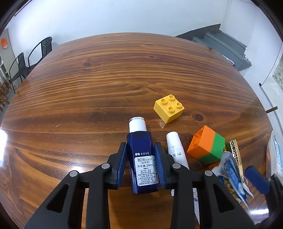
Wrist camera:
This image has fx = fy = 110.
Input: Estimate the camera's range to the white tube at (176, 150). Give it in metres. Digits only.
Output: 0.113
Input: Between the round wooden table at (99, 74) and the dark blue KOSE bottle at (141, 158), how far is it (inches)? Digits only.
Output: 7.6
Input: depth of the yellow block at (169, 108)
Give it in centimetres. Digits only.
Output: 14.3
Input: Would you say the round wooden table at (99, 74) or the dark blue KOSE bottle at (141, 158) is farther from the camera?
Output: round wooden table
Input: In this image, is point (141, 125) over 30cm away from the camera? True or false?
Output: False
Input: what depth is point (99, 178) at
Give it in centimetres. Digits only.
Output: 6.4
